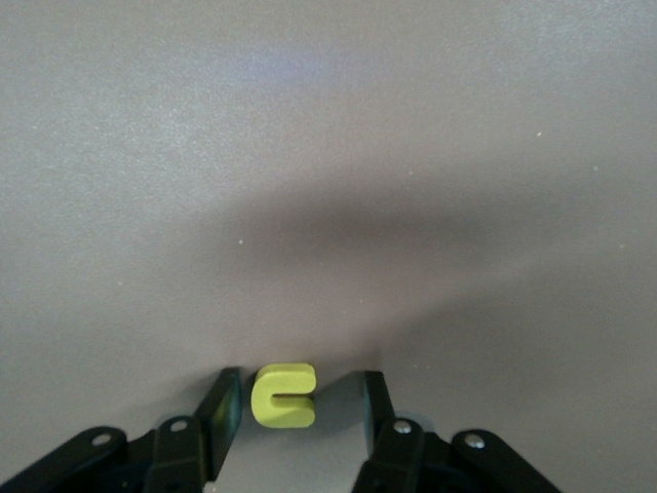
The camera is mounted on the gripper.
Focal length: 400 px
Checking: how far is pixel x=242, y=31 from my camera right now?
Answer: 13.6cm
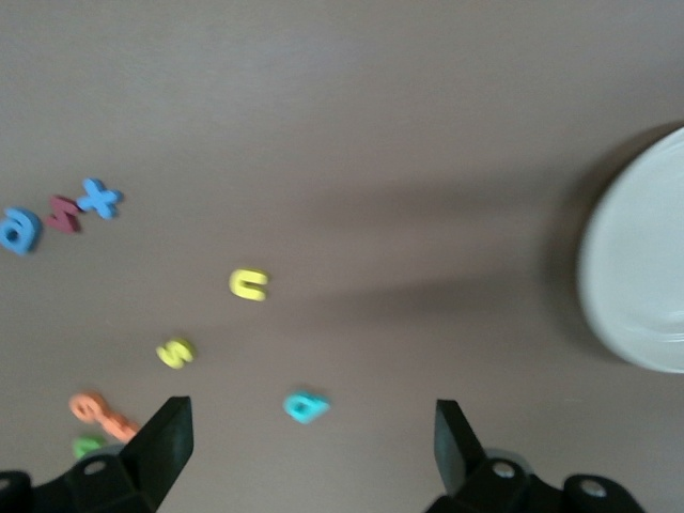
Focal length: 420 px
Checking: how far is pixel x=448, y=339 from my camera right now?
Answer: 34.1cm
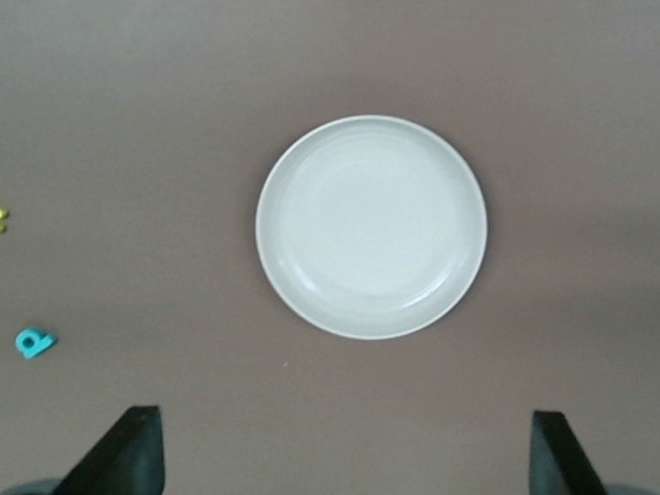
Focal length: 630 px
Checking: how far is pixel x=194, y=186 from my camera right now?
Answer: 57.2cm
